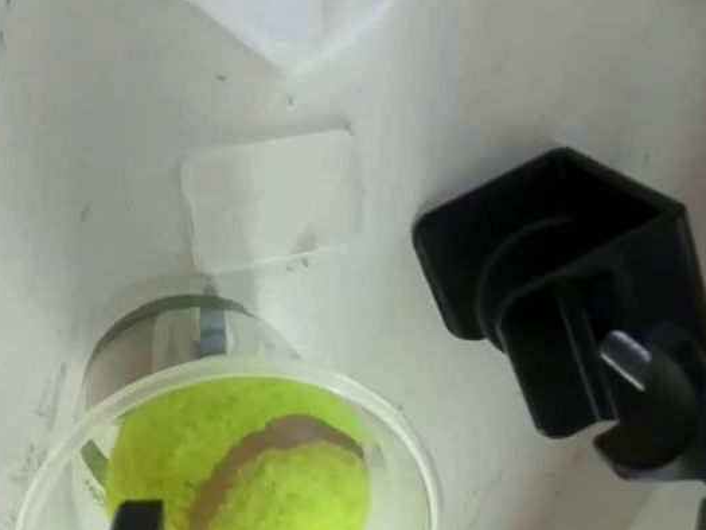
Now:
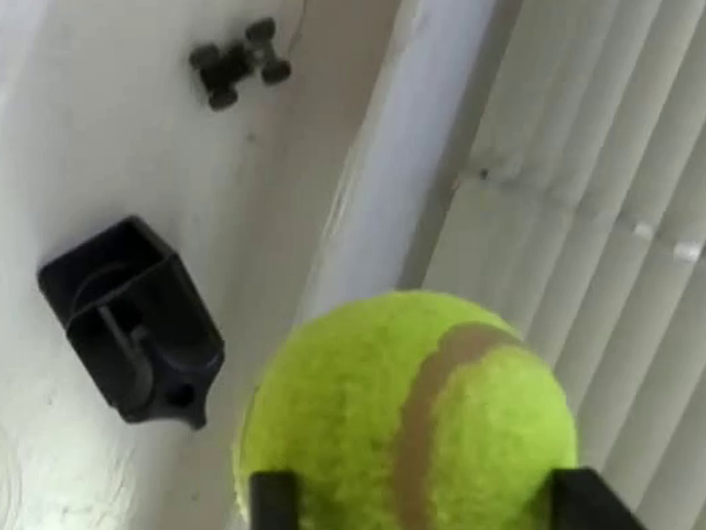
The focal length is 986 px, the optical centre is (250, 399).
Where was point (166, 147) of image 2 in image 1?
[627, 44]
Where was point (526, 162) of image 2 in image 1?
out of view
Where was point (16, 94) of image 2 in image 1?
out of view
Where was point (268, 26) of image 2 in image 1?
out of view
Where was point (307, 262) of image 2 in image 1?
out of view
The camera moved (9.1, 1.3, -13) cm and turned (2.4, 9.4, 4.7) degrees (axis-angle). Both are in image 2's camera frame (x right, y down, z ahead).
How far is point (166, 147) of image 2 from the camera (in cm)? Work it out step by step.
Match in image 1: (627, 44)
Lens distortion: small
Corrected for the turn = (627, 44) rotated by (-2.4, -9.4, -4.7) degrees = (421, 83)
Disparity in x = 421 - 166 = 255 px
Pixels from centre = 421 - 250 = 171 px
Depth = (focal length × move right - pixels from centre × move ahead) / disparity = (986 × 9.1 - 171 × (-13)) / 255 = (8972.6 - (-2223)) / 255 = 11195.6 / 255 = 43.9 cm
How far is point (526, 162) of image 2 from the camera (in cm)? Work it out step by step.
Match in image 1: out of view, so can't triangulate
Depth ≈ 40.2 cm
